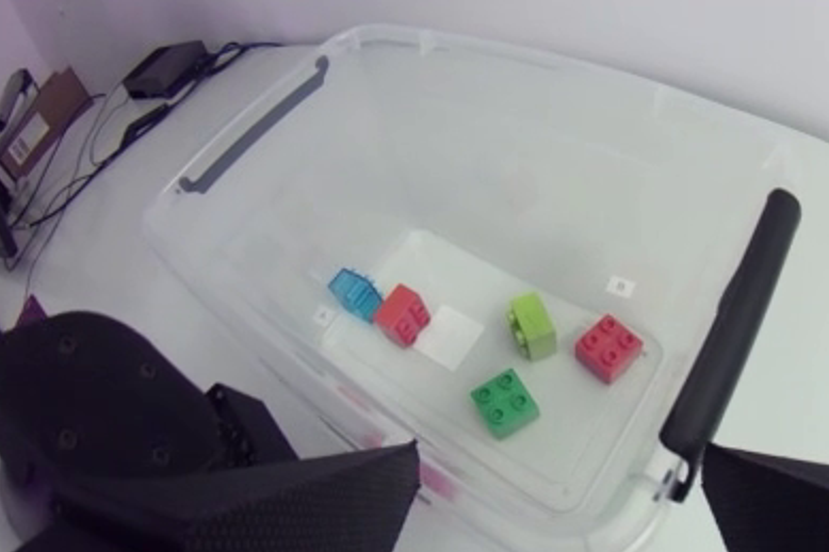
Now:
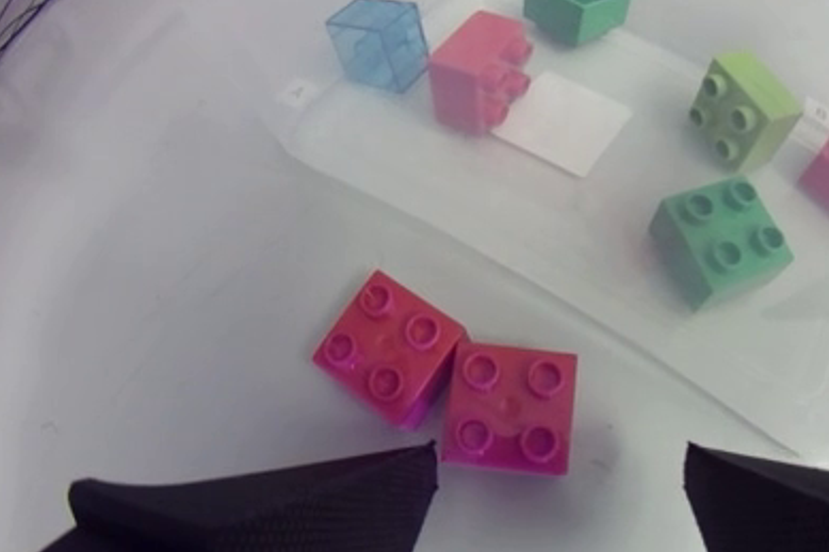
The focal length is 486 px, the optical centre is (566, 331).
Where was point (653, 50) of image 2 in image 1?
[505, 279]
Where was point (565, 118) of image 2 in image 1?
[450, 335]
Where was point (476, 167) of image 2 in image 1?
[405, 367]
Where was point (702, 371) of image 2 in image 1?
[506, 466]
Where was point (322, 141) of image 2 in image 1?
[332, 350]
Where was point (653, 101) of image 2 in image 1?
[498, 318]
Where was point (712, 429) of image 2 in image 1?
[510, 493]
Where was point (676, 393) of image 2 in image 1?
[493, 476]
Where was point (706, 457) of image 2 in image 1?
on the gripper
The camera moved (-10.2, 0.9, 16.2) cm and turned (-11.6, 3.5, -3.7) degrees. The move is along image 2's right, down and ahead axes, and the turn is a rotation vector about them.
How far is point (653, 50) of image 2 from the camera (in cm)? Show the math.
Same point in image 1: (505, 279)
Lens distortion: too large to triangulate
Depth by eye ≈ 18.7 cm
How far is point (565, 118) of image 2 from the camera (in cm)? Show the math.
Same point in image 1: (450, 335)
Lens distortion: too large to triangulate
Depth by eye ≈ 17.0 cm
